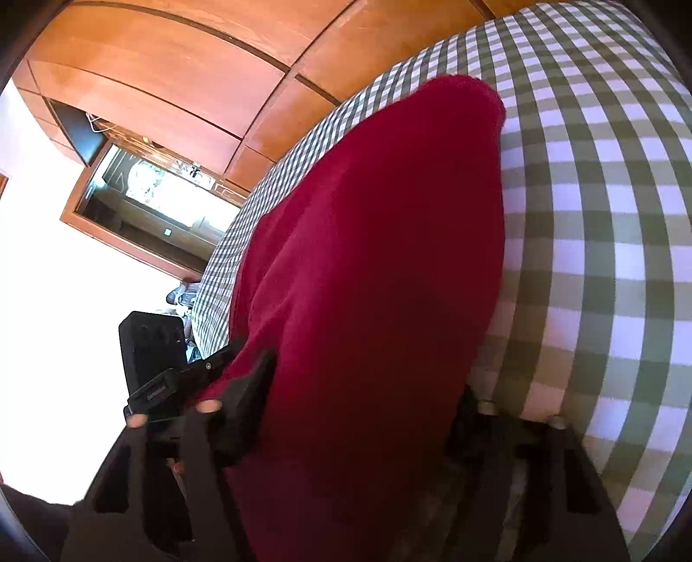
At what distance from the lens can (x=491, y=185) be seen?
9.9cm

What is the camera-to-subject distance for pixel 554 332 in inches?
3.00

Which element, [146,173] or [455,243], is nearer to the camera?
[455,243]

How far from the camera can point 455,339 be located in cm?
9.0

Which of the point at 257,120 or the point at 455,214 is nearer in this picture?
the point at 455,214

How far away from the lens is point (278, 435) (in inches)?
3.21

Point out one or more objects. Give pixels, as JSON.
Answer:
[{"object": "checked cover", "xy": [606, 215]}, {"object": "bright white wall", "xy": [52, 281]}]

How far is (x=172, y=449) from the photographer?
0.199 feet

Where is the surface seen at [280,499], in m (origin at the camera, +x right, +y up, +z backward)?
(-0.024, -0.079, -0.076)

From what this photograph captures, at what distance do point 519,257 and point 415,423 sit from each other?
0.081m

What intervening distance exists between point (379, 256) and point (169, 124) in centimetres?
105.2

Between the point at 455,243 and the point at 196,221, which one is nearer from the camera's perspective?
the point at 455,243

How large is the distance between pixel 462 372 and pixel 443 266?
40mm

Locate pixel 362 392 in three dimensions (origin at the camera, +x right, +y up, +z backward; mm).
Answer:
(6, -34, -83)

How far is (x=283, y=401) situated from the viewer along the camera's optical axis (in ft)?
0.279

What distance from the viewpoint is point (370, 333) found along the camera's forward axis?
0.086 meters

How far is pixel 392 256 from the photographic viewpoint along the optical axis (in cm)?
9.0

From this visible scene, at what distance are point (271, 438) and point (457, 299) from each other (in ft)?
0.274
